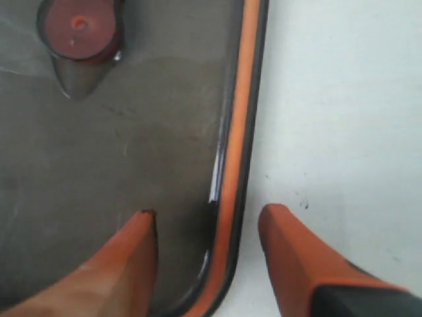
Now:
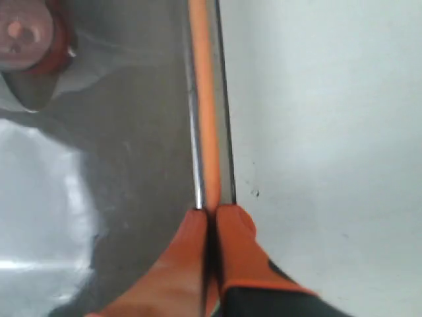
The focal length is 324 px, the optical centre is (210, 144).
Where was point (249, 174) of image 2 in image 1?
[299, 185]
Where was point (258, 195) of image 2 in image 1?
[306, 207]
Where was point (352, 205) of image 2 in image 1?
[406, 227]
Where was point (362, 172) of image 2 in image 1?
[419, 193]
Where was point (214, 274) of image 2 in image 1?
on the gripper
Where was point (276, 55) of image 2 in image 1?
[338, 63]
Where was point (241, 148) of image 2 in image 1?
[293, 157]
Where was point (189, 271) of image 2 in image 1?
on the gripper
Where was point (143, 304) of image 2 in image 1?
on the gripper
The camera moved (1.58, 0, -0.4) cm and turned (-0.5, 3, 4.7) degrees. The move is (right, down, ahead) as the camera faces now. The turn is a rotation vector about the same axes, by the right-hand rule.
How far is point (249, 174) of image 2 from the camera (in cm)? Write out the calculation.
In image 1: (299, 185)
Lens distortion: small
With the camera's turn undone = (299, 185) rotated by (0.5, -3, -4.7) degrees = (284, 175)
Disparity in x = 284 − 249 = 35 px
Pixels from centre = 284 − 210 = 74 px
Depth = (focal length × move right − pixels from centre × move ahead) / disparity = (324 × 1.58 − 74 × (-0.4)) / 35 = (511.92 − (-29.6)) / 35 = 541.52 / 35 = 15.5 cm
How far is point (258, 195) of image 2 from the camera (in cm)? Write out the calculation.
In image 1: (306, 207)
Lens distortion: small
With the camera's turn undone = (306, 207) rotated by (0.5, -3, -4.7) degrees = (292, 196)
Disparity in x = 292 − 258 = 34 px
Pixels from centre = 292 − 210 = 82 px
Depth = (focal length × move right − pixels from centre × move ahead) / disparity = (324 × 1.58 − 82 × (-0.4)) / 34 = (511.92 − (-32.8)) / 34 = 544.72 / 34 = 16.0 cm
